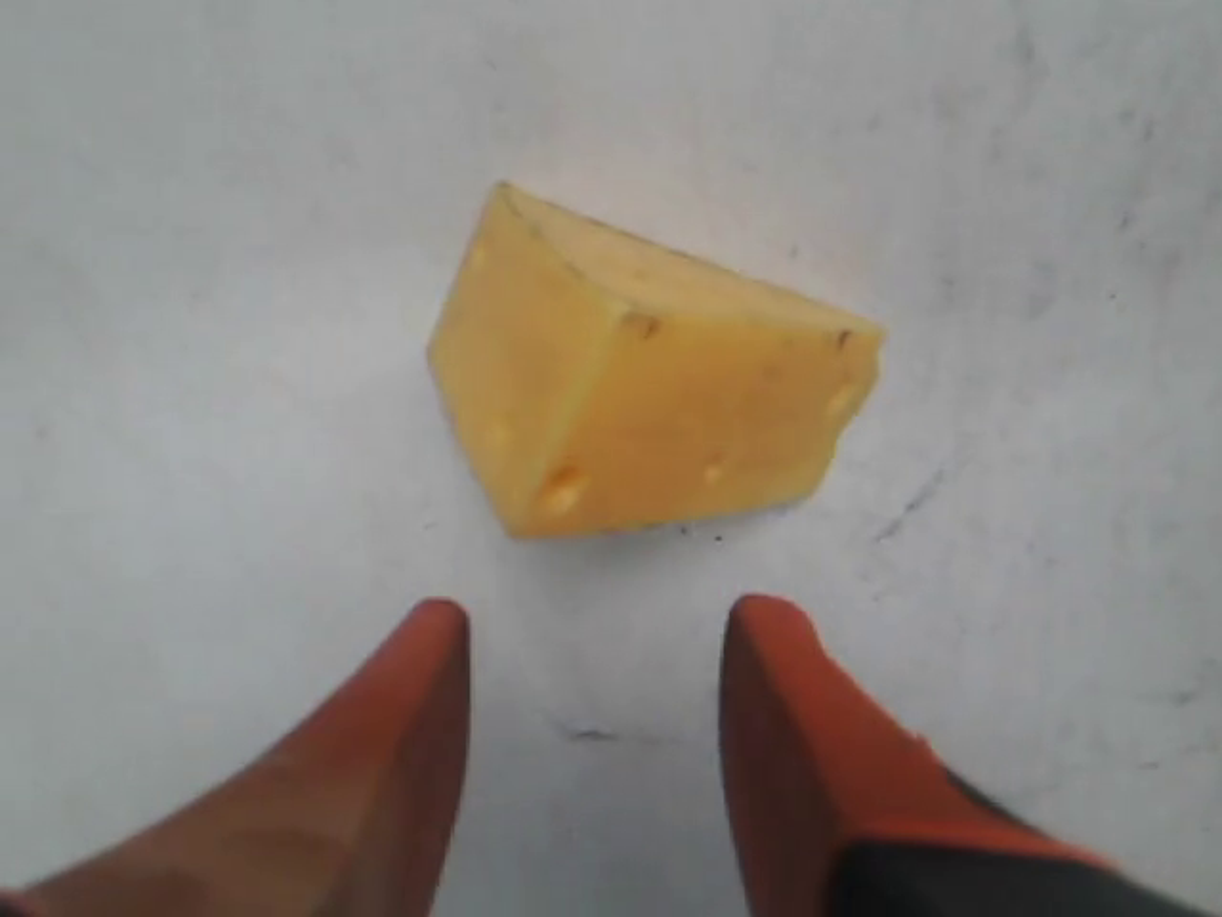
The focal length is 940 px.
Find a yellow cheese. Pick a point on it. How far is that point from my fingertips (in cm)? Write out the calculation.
Where the fingertips would meet: pixel (604, 667), depth ≈ 12.0 cm
Yellow cheese: pixel (650, 392), depth ≈ 12.0 cm
Ahead = object depth − fingertip depth = 12.0 − 12.0 = 0.0 cm
Right of the fingertips ≈ 0.6 cm
Down from the fingertips ≈ -3.5 cm
Straight-line distance = √(ahead² + right² + down²) = √(0.0² + 0.6² + (-3.5)²) = 3.6 cm
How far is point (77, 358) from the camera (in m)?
0.158
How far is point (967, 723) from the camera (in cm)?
19.2
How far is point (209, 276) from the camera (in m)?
0.153
